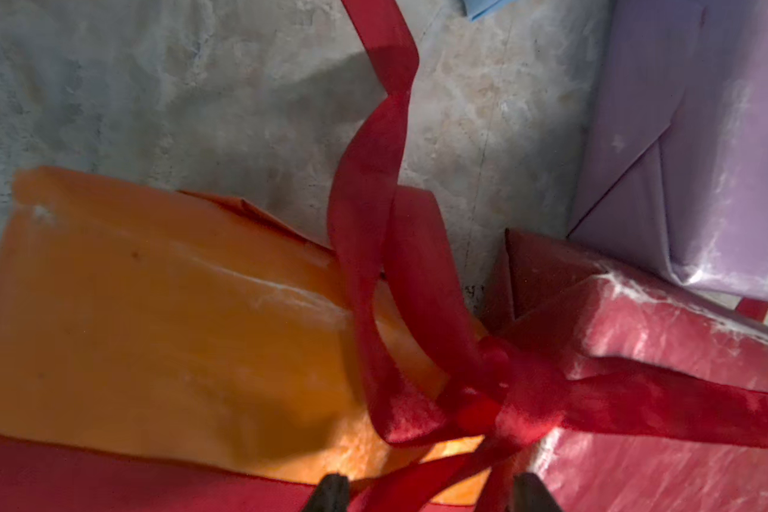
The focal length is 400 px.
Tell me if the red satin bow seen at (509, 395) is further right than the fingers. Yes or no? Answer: yes
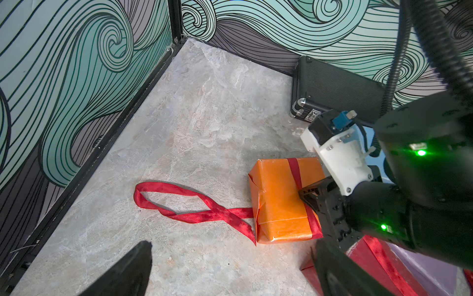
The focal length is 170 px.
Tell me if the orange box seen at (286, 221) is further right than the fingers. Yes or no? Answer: yes
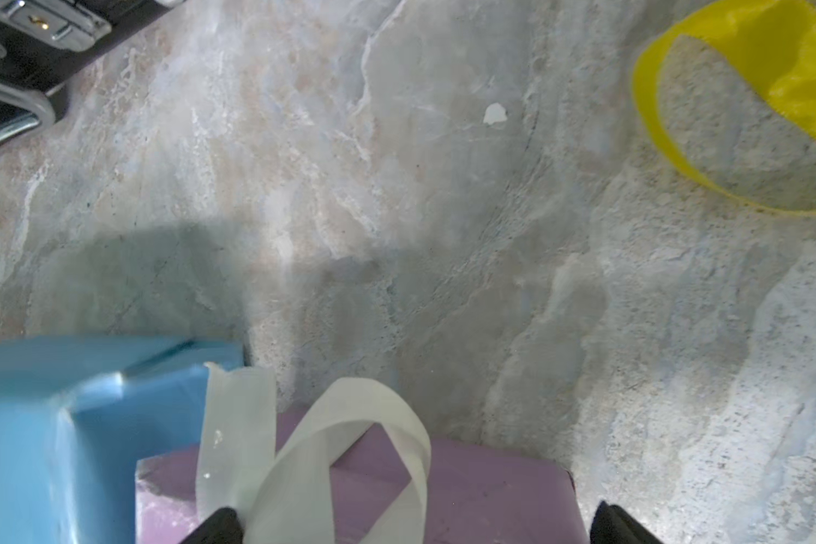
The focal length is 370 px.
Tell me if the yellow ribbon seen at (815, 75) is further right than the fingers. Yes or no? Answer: yes
